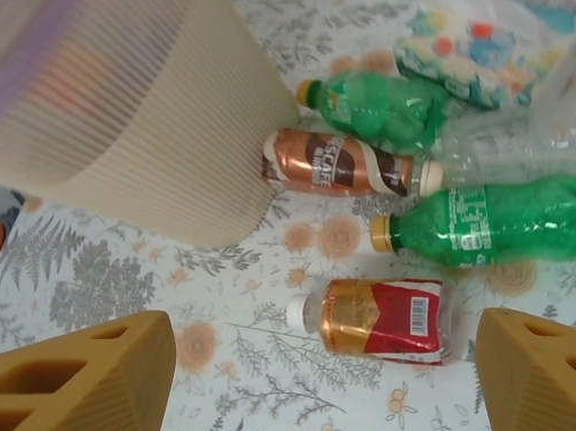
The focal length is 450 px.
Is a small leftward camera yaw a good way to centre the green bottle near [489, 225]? no
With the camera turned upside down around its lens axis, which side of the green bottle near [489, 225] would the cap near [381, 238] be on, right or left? right
